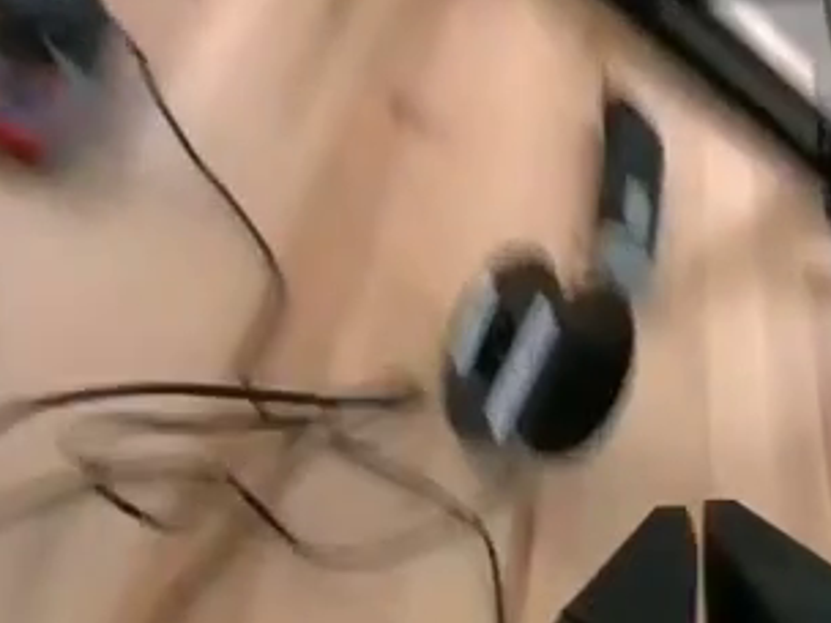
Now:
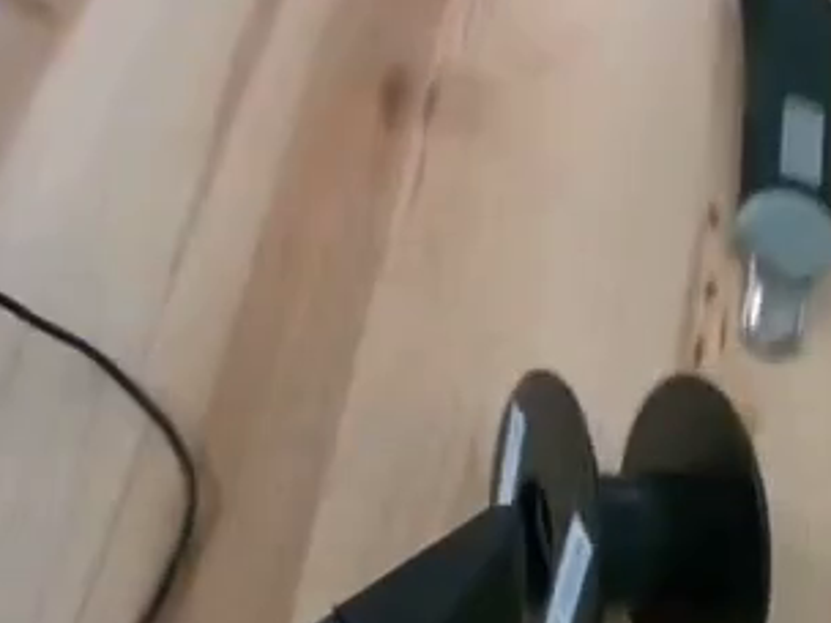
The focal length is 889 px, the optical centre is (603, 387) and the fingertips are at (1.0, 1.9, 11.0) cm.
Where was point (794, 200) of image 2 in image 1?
[629, 245]
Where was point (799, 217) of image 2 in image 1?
[631, 255]
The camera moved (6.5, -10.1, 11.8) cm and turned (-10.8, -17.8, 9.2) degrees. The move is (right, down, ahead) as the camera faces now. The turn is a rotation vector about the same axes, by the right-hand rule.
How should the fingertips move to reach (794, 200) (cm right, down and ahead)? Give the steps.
Same point in image 1: (629, 245)
Lens distortion: small
Without the rotation = (629, 245) rotated by (10.8, 17.8, -9.2) degrees = (885, 25)
Parallax in y = 25 − 200 = -175 px
Pixels from centre = 25 − 387 = -362 px
Depth = (focal length × move down − pixels from centre × move ahead) ÷ parallax = (889 × (-10.1) − (-362) × 11.8) ÷ (-175) = (-8978.9 − (-4271.6)) ÷ (-175) = -4707.3 ÷ (-175) = 26.9 cm
Right of the camera = (x − centre x) × depth ÷ focal length = (794 − 603) × 26.9 ÷ 889 = 5.8 cm
Down from the camera = (y − centre y) × depth ÷ focal length = (200 − 387) × 26.9 ÷ 889 = -5.7 cm
Offset = (right, down, depth) − fingertips = (5.8, -5.7, 26.9) − (1.0, 1.9, 11.0) = (4.8, -7.6, 15.9) cm
Is that point where the fingertips would close? no
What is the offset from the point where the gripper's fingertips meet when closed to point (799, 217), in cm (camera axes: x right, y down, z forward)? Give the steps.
Same point in image 1: (631, 255)
Lens distortion: small
Without the rotation = (631, 255) rotated by (10.8, 17.8, -9.2) degrees = (889, 36)
Parallax in y = 36 − 217 = -181 px
Pixels from centre = 36 − 387 = -351 px
Depth = (focal length × move down − pixels from centre × move ahead) ÷ parallax = (889 × (-10.1) − (-351) × 11.8) ÷ (-181) = (-8978.9 − (-4141.8)) ÷ (-181) = -4837.1 ÷ (-181) = 26.7 cm
Right of the camera = (x − centre x) × depth ÷ focal length = (799 − 603) × 26.7 ÷ 889 = 5.9 cm
Down from the camera = (y − centre y) × depth ÷ focal length = (217 − 387) × 26.7 ÷ 889 = -5.1 cm
Offset = (right, down, depth) − fingertips = (5.9, -5.1, 26.7) − (1.0, 1.9, 11.0) = (4.9, -7.0, 15.7) cm
Is that point where the fingertips would close? no
